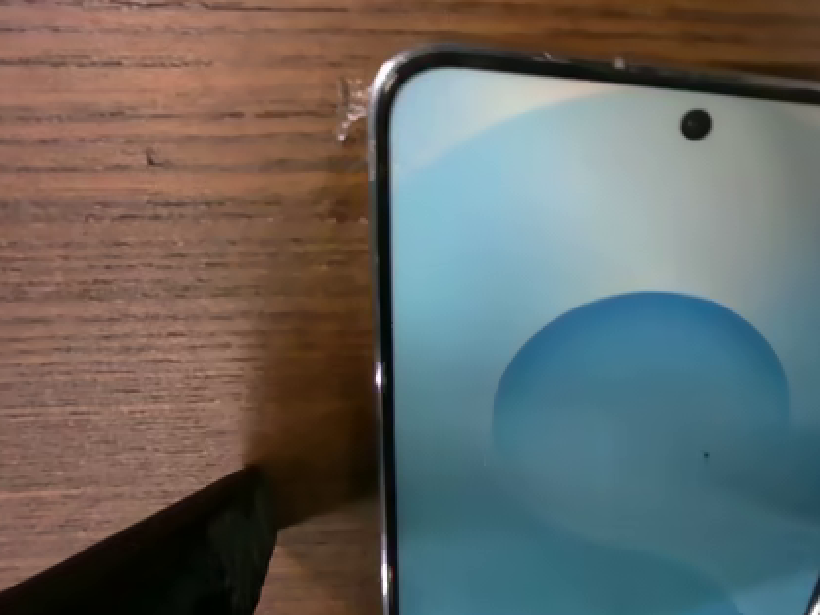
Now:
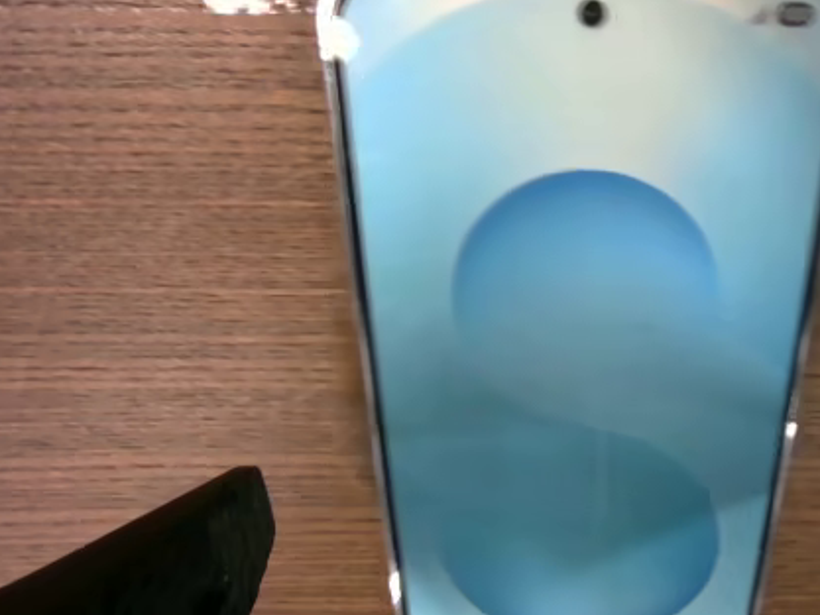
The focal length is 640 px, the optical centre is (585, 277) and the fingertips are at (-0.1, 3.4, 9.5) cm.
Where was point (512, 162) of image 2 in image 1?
[577, 278]
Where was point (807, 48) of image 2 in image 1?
out of view
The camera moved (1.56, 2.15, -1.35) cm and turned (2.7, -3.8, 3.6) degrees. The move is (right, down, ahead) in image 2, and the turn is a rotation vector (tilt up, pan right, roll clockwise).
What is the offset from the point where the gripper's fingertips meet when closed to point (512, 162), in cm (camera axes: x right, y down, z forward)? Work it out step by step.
Match in image 1: (577, 278)
Lens distortion: small
Without the rotation = (577, 278) rotated by (-2.7, 3.8, -3.6) degrees = (621, 307)
Disparity in y = 307 - 162 = 145 px
Pixels from centre = 307 - 277 = 30 px
Depth = (focal length × move down - pixels from centre × move ahead) / disparity = (640 × 2.15 - 30 × (-1.35)) / 145 = (1376 - (-40.5)) / 145 = 1416.5 / 145 = 9.8 cm
Right of the camera = (x - centre x) × depth / focal length = (512 - 585) × 9.8 / 640 = -1.1 cm
Down from the camera = (y - centre y) × depth / focal length = (162 - 277) × 9.8 / 640 = -1.8 cm
From the fingertips = (right, down, depth) - fingertips = (-1.1, -1.8, 9.8) - (-0.1, 3.4, 9.5) = (-1.0, -5.2, 0.3) cm
Between the fingers? no
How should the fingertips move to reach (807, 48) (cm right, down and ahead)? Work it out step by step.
Match in image 1: out of view, so can't triangulate
Depth ≈ 9.1 cm
Right of the camera = (x - centre x) × depth / focal length = (807 - 585) × 9.1 / 640 = 3.2 cm
Down from the camera = (y - centre y) × depth / focal length = (48 - 277) × 9.1 / 640 = -3.3 cm
From the fingertips = (right, down, depth) - fingertips = (3.2, -3.3, 9.1) - (-0.1, 3.4, 9.5) = (3.3, -6.7, -0.4) cm
Between the fingers? no
